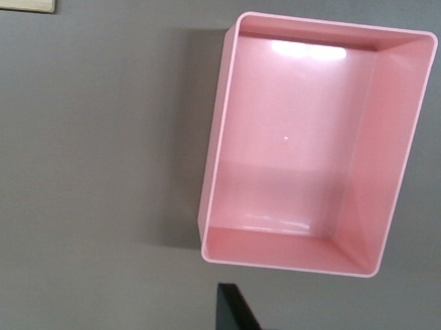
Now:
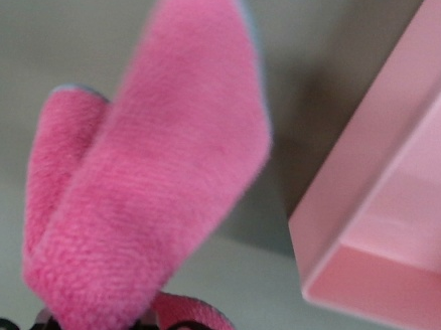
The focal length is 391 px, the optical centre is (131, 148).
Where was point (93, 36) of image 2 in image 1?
[34, 116]
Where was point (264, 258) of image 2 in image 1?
[190, 252]
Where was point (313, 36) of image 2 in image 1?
[167, 90]
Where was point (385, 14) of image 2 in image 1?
[204, 69]
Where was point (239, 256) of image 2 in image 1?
[172, 255]
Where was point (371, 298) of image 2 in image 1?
[258, 254]
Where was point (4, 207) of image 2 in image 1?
out of view
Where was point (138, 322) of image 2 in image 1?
on the gripper
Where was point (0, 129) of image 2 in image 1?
out of view
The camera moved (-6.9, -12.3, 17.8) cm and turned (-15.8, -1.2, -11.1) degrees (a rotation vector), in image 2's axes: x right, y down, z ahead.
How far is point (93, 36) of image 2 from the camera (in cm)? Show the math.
In image 1: (34, 116)
Lens distortion: small
Without the rotation = (34, 116) rotated by (15.8, 1.2, 11.1) degrees = (56, -16)
Parallax in y = -16 - 36 = -52 px
Pixels from centre = -16 - 148 = -164 px
Depth = (focal length * move down - pixels from centre * move ahead) / parallax = (391 * (-12.3) - (-164) * 17.8) / (-52) = (-4809.3 - (-2919.2)) / (-52) = -1890.1 / (-52) = 36.3 cm
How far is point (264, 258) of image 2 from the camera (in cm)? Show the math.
In image 1: (190, 252)
Lens distortion: small
Without the rotation = (190, 252) rotated by (15.8, 1.2, 11.1) degrees = (186, 152)
Parallax in y = 152 - 258 = -106 px
Pixels from centre = 152 - 148 = 4 px
Depth = (focal length * move down - pixels from centre * move ahead) / parallax = (391 * (-12.3) - 4 * 17.8) / (-106) = (-4809.3 - 71.2) / (-106) = -4880.5 / (-106) = 46.0 cm
